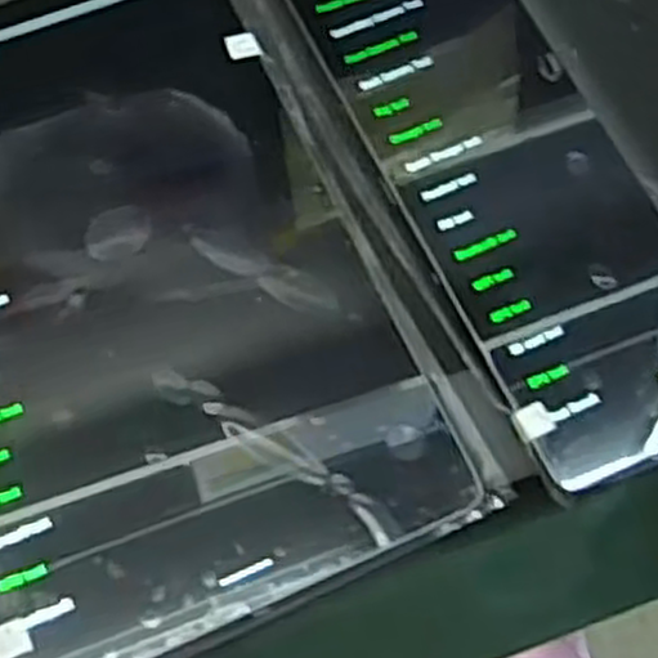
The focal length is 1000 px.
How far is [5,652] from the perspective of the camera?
0.316 metres

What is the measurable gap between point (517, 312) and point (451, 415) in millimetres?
46

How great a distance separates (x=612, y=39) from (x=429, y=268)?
0.146 meters

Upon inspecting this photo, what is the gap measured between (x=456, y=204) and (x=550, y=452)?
0.320ft

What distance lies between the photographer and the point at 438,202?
38.1 centimetres

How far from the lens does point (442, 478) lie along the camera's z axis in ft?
1.138

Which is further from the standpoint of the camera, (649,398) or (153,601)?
(649,398)

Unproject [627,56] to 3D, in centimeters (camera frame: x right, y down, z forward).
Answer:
(12.8, -11.7, 42.6)

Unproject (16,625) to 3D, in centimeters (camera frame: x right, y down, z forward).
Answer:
(-9.9, 9.2, 31.8)

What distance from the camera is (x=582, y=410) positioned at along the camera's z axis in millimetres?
361

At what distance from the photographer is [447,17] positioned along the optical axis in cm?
68.5

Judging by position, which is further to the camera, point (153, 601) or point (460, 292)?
point (460, 292)

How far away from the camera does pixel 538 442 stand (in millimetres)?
356

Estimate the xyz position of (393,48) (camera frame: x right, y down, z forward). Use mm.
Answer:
(26, -114, 397)

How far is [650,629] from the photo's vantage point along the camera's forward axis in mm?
1191

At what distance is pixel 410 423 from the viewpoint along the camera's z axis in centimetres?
35.3

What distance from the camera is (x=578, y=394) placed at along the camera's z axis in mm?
364

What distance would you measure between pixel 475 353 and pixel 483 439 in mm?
31

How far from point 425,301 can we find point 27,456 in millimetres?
313
